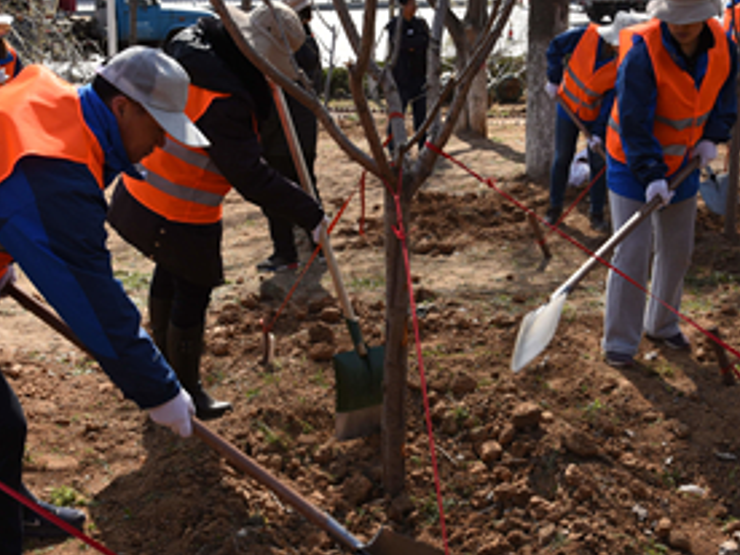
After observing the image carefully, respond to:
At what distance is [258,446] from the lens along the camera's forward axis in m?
4.18

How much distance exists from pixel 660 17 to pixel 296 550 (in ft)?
8.65

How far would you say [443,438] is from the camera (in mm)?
4211

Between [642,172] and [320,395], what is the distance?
165 cm

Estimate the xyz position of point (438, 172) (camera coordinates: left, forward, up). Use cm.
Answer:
(-59, 936, 91)

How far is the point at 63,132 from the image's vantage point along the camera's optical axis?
2676 mm

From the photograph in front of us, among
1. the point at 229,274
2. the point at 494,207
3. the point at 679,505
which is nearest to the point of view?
the point at 679,505

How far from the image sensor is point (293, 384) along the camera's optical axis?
4714 mm

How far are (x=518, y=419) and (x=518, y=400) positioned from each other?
0.94 ft

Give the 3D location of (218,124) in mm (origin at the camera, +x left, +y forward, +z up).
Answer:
(542, 3854, 547)

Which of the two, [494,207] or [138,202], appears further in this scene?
[494,207]

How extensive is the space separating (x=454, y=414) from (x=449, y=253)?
2535mm

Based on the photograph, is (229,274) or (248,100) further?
(229,274)

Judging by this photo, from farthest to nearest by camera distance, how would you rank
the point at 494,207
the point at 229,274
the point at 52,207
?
the point at 494,207, the point at 229,274, the point at 52,207

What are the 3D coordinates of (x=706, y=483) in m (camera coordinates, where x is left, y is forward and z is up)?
(-1.20, 3.91, -0.73)

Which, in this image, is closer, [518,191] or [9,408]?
[9,408]

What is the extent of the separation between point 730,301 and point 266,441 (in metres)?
2.77

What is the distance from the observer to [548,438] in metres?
4.03

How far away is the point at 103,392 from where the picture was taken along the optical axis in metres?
4.79

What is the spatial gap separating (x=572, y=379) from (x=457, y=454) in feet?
2.57

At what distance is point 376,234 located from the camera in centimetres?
736

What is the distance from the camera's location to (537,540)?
11.6 ft

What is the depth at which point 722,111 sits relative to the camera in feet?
16.2
